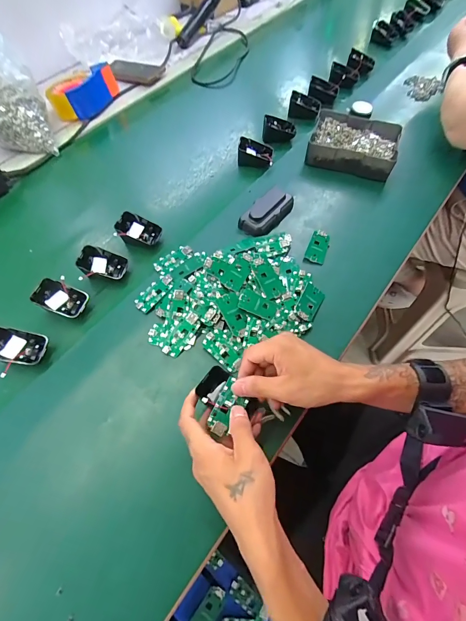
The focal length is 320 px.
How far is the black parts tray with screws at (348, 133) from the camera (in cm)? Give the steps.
Edges: (310, 137), (397, 156)
Actual size ≈ 17.2 cm
Apparent size = √((397 - 310)² + (156 - 137)²) = 89 px
Depth = focal length · actual size / apparent size = 320 · 17.2 / 89 = 61.8 cm
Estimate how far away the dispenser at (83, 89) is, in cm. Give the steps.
Edges: (55, 111), (117, 81)
Actual size ≈ 15.5 cm
Apparent size = √((117 - 55)² + (111 - 81)²) = 69 px
Depth = focal length · actual size / apparent size = 320 · 15.5 / 69 = 71.9 cm
